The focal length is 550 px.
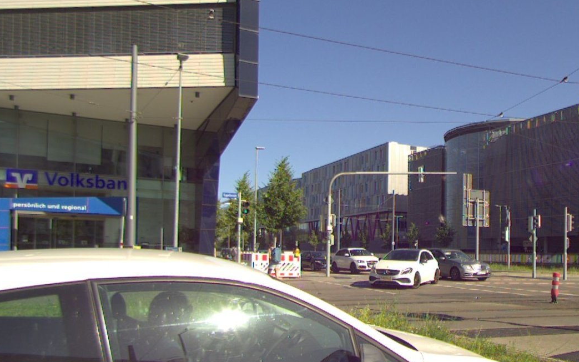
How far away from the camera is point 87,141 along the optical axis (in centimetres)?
3400

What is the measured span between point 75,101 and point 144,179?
5623 mm

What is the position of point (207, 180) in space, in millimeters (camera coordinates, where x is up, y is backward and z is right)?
(-40, -32811, -4567)

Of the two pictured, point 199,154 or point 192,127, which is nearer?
point 199,154

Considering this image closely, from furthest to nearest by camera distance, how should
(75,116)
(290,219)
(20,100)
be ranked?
(290,219), (75,116), (20,100)

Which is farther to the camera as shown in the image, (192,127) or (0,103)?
(192,127)

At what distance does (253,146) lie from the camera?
41938 millimetres

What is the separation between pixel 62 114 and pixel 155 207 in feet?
27.3

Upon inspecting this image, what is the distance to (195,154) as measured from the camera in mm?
35778

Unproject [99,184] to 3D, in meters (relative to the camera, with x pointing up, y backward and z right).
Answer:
(-0.32, -33.60, -10.63)

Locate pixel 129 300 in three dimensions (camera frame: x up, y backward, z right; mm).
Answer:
(-492, -2417, -665)

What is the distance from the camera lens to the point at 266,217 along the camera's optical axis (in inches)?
1423

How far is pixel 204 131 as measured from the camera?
36175mm

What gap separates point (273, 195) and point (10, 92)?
48.8 feet

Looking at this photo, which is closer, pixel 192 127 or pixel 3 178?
pixel 3 178

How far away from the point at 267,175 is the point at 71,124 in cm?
1154

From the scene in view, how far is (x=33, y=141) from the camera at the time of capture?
3311 cm

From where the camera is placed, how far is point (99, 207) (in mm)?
31167

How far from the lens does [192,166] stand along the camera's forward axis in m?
35.3

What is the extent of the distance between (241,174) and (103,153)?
11.8 metres

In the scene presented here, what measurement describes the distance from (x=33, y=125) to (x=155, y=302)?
3336 centimetres

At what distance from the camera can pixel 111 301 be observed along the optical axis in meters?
2.42

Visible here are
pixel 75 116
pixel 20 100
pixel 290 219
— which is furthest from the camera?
pixel 290 219
